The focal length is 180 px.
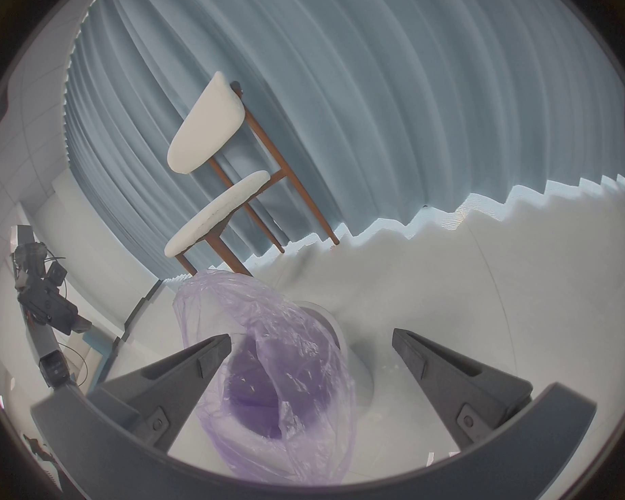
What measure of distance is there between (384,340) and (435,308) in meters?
0.155

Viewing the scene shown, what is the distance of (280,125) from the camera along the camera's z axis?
56.1cm

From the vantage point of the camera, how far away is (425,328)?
1.167 ft

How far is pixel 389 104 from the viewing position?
0.409m

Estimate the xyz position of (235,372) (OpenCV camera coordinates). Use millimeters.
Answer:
(-135, 214, 254)

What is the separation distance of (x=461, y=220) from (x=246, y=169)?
2.892ft

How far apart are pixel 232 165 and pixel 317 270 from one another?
23.55 inches

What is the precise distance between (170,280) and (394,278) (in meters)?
3.081

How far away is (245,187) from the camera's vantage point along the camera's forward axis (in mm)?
399

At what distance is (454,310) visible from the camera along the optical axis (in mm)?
342

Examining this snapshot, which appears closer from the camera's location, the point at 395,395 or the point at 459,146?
the point at 395,395

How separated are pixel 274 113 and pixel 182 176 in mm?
603

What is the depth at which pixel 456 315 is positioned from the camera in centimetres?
33.3

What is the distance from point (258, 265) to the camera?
1043 mm

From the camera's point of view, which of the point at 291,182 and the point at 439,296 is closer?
the point at 439,296

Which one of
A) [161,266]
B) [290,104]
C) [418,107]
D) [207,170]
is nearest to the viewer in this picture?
[418,107]

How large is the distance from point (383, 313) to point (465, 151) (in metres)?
0.586

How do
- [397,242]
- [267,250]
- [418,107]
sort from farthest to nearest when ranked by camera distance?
[267,250] > [397,242] > [418,107]

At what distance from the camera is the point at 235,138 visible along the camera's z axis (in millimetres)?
626

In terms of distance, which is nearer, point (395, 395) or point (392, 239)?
point (395, 395)

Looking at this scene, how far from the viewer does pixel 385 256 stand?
59.7cm

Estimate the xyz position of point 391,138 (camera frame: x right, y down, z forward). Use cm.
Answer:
(23.6, -33.5, 44.5)

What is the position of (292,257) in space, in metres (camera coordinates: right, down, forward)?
(-0.101, 0.040, 0.907)
